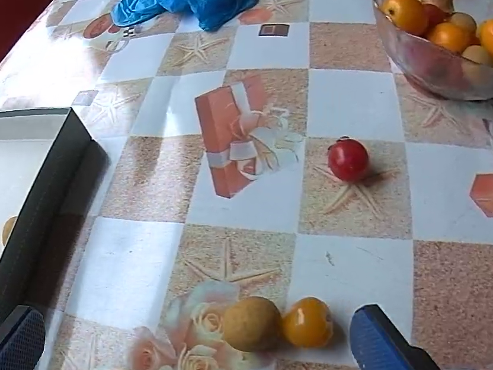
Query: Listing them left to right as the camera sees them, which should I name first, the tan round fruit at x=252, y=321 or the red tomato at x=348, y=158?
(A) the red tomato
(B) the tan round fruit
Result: (B)
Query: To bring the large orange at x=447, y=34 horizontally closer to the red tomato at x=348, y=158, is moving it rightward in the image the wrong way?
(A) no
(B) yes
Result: (B)
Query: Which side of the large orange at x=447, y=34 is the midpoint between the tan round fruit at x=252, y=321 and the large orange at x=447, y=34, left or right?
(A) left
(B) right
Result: (A)
